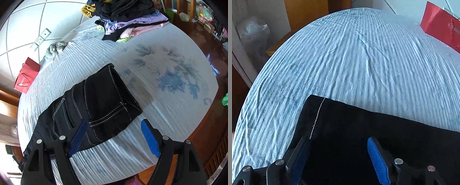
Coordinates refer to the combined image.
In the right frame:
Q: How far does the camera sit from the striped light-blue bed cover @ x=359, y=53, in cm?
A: 22.8 cm
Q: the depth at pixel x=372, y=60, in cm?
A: 21.6 cm
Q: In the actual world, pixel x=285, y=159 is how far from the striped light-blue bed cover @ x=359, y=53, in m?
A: 0.213 m
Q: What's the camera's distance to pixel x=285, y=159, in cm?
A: 6.9 cm
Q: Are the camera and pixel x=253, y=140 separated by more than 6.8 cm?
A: yes
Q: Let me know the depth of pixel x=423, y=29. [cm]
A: 39.8 cm
